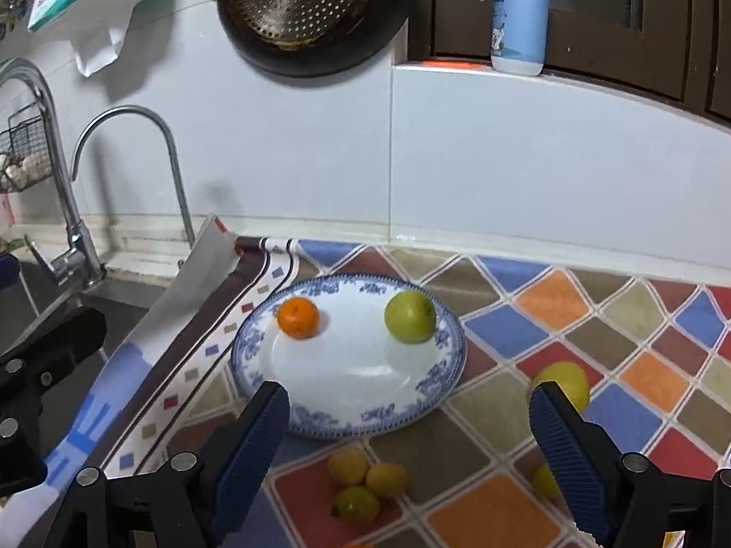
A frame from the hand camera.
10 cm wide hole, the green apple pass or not yes
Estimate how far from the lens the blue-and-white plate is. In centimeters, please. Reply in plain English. Looks like 33.5 cm.
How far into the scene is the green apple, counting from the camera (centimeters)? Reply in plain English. It's 33.5 cm away.
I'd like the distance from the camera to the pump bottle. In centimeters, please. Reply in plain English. Maybe 29.4 cm.
